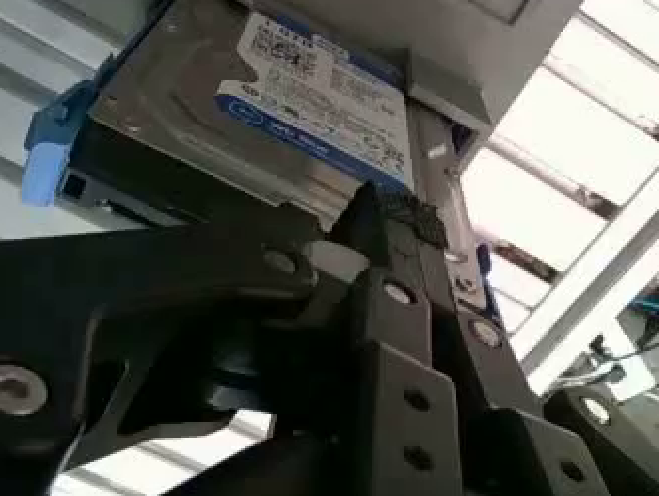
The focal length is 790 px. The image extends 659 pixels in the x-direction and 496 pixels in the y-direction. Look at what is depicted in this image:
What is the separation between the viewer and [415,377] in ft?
0.317

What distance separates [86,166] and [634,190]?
25.1 centimetres

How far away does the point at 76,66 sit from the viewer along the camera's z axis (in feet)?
1.059

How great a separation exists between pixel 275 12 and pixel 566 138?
0.439ft

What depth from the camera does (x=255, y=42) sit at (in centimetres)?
24.7

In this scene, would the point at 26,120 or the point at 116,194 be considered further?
the point at 26,120

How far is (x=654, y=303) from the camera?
1.330 metres

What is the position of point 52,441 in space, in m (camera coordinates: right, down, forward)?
(-0.025, 0.017, 0.070)

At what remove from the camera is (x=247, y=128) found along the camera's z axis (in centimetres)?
19.7

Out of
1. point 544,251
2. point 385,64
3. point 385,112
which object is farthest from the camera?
point 544,251

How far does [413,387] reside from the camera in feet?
0.310

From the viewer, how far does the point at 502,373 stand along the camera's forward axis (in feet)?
0.388

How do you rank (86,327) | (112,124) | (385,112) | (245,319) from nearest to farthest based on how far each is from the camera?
(86,327)
(245,319)
(112,124)
(385,112)

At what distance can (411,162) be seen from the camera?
0.770ft

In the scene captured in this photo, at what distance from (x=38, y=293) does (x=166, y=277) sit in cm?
1.7

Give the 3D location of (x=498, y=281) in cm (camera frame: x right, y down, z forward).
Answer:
(7.9, 1.6, 36.9)

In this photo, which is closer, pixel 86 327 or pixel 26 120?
pixel 86 327

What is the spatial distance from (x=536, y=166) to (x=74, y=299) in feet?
0.923

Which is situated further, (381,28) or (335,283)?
(381,28)

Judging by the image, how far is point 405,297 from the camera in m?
0.123

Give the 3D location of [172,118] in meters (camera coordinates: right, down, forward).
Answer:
(-0.036, -0.029, 0.182)

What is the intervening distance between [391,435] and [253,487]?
0.016m

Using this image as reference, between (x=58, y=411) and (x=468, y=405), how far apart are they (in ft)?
0.194
